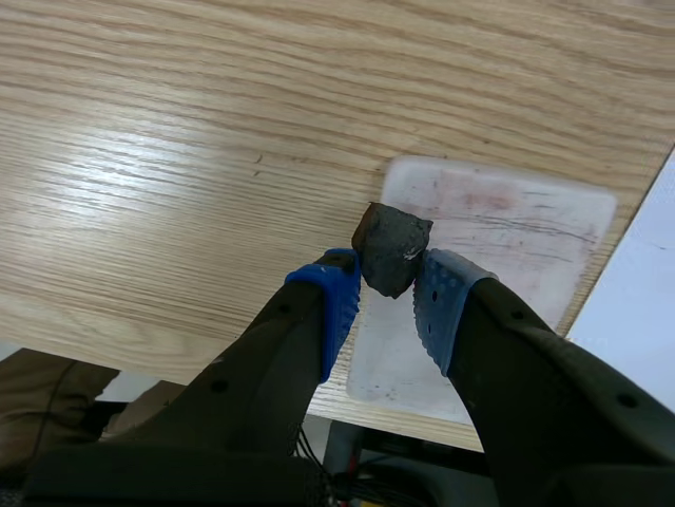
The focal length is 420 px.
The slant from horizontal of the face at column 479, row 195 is 6 deg.
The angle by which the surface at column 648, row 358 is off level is 0 deg.
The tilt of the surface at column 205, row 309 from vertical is 90 deg.
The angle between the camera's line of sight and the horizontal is 57 deg.
